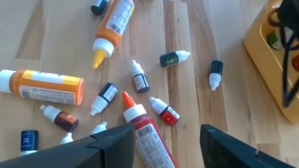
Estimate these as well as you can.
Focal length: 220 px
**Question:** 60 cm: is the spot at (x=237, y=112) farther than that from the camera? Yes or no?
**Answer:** No.

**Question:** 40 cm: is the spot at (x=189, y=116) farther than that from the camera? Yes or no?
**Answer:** No.

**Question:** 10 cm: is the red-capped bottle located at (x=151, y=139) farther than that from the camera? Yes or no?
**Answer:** Yes.

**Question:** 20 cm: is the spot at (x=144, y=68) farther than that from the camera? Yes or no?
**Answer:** Yes.

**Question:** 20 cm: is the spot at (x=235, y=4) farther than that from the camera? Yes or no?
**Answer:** Yes.

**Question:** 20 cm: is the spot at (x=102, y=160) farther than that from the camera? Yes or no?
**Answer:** No.

